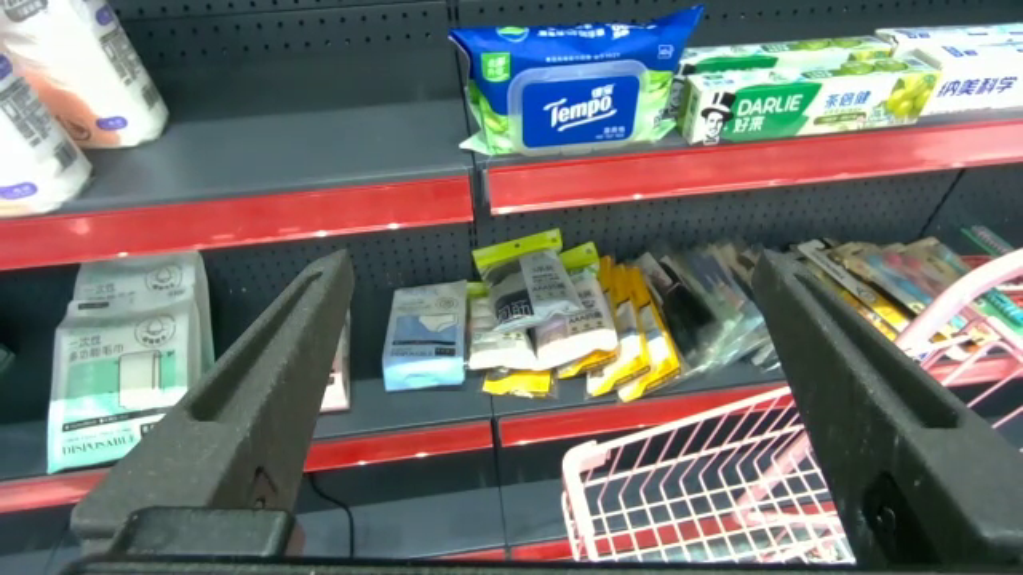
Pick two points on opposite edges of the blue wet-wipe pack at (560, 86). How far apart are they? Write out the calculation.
Actual size ~ 16.6 cm
Endpoints: (468, 95), (673, 76)
Apparent size = sqrt((673 - 468)**2 + (95 - 76)**2) = 206 px
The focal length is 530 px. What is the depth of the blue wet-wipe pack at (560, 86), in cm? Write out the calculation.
Depth = focal length * actual size / apparent size = 530 * 16.6 / 206 = 42.7 cm
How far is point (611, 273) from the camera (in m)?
0.867
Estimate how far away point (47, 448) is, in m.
0.743
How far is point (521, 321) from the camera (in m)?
0.775
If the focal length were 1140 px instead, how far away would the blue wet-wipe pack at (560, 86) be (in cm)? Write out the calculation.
Depth = focal length * actual size / apparent size = 1140 * 16.6 / 206 = 91.9 cm
